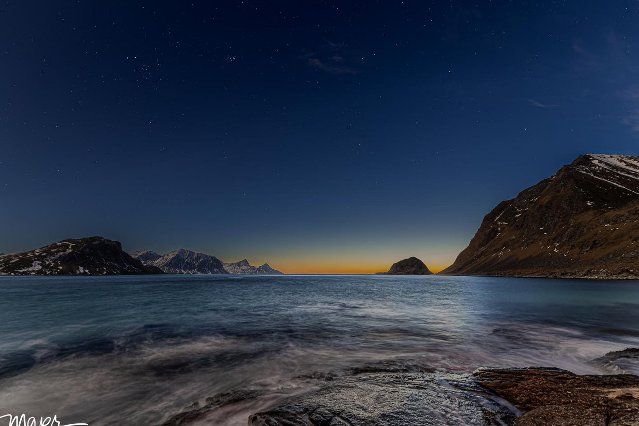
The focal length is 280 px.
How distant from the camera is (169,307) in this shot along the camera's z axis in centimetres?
3579

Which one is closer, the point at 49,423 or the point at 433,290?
the point at 49,423

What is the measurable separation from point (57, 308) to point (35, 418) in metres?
35.2

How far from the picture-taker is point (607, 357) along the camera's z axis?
1299 cm

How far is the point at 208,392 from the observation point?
9.56m

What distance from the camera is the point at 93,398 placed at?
30.2ft

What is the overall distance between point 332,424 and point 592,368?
13162 millimetres

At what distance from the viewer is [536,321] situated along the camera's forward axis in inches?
1006

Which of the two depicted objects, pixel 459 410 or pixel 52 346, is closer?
pixel 459 410

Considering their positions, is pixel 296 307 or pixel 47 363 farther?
pixel 296 307

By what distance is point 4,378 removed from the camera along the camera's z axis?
11168 millimetres

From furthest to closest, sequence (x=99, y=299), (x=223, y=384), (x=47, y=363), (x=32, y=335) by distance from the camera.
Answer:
(x=99, y=299) > (x=32, y=335) > (x=47, y=363) > (x=223, y=384)

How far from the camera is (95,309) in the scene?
1296 inches

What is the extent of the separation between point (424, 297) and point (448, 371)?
42938 mm

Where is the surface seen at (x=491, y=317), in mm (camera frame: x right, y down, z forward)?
(16970, 10635, 27535)

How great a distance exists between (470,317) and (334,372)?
22.4 meters

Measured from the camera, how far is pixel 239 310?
32.0 metres

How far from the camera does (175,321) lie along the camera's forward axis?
24881 mm

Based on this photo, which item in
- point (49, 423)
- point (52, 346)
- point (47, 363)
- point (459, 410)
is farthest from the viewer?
point (52, 346)

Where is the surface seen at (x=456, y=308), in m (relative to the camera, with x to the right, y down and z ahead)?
(17.02, 12.27, 34.82)

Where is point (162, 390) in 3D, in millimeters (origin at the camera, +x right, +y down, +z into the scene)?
(-5702, 6528, 9812)

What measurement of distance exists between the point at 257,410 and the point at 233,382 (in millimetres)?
3306

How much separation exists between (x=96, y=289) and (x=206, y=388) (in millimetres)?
78051
